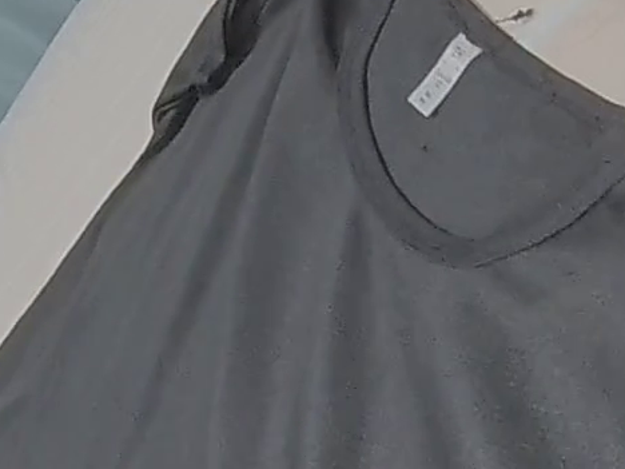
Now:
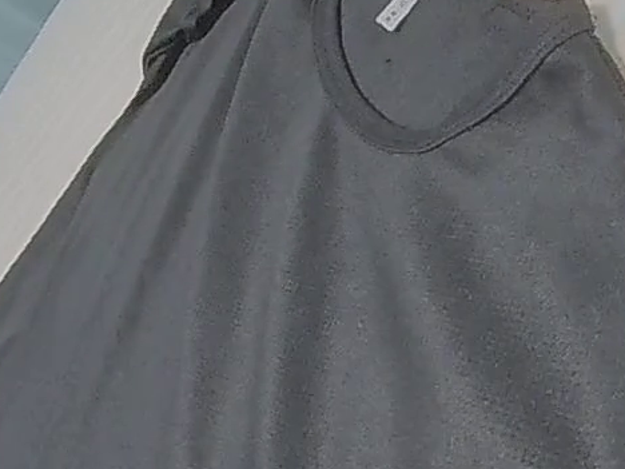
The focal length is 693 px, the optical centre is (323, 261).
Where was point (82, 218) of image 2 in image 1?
[91, 278]
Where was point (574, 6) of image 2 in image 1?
out of view
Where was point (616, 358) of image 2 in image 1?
out of view
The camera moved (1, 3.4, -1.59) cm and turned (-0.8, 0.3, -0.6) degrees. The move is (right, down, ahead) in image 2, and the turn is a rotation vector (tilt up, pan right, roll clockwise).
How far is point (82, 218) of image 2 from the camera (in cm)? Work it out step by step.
Same point in image 1: (91, 278)
Lens distortion: too large to triangulate
Depth ≈ 47.4 cm
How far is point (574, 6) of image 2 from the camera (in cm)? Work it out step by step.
Same point in image 1: out of view, so can't triangulate
Depth ≈ 18.5 cm
